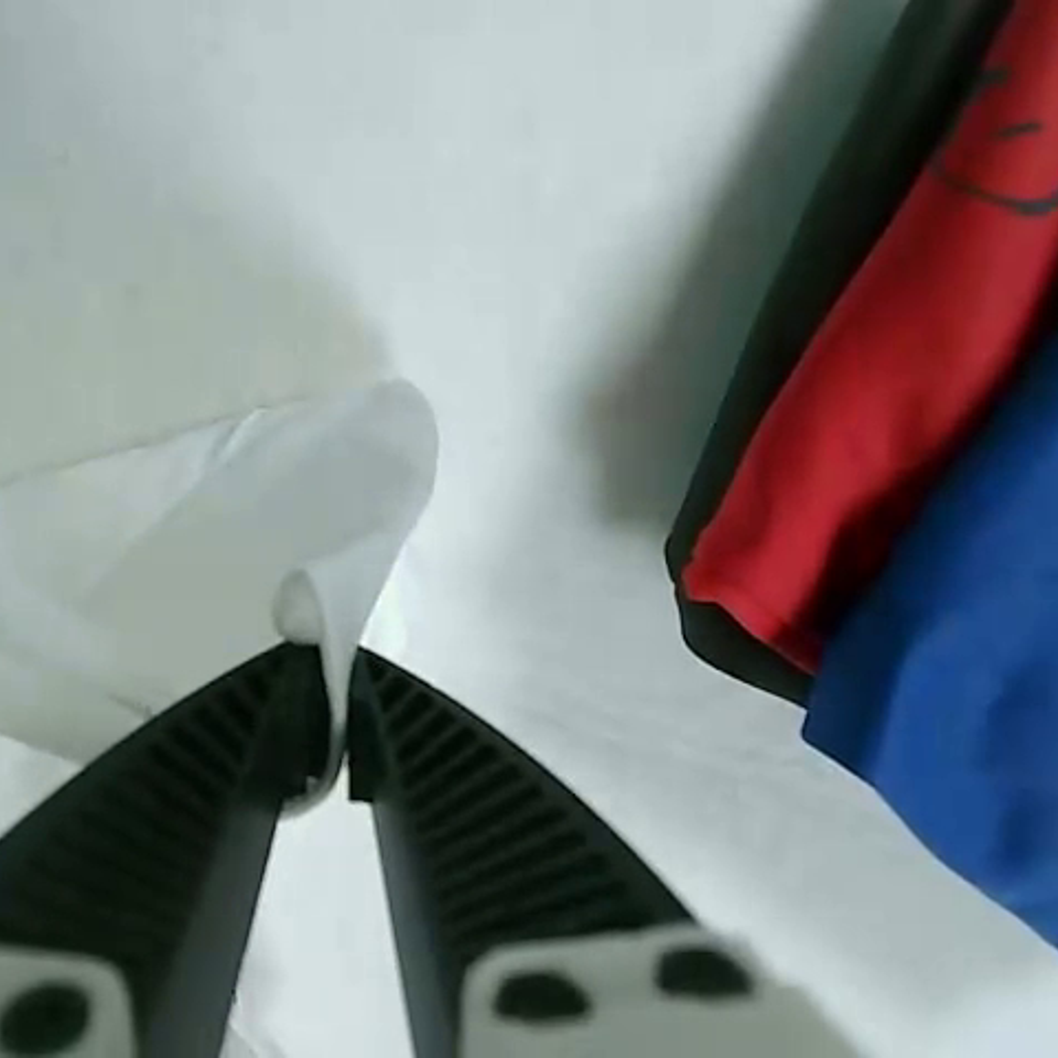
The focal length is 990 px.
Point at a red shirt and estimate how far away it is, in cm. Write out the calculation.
Pixel: (915, 351)
Edges: (850, 283), (1007, 378)
Apparent size = sqrt((1007 - 850)^2 + (378 - 283)^2) = 184 px
Actual size ≈ 3.1 cm
Depth = focal length * actual size / apparent size = 990 * 3.1 / 184 = 16.7 cm
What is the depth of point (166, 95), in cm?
21.0
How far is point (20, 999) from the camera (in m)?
0.072
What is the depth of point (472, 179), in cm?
21.4
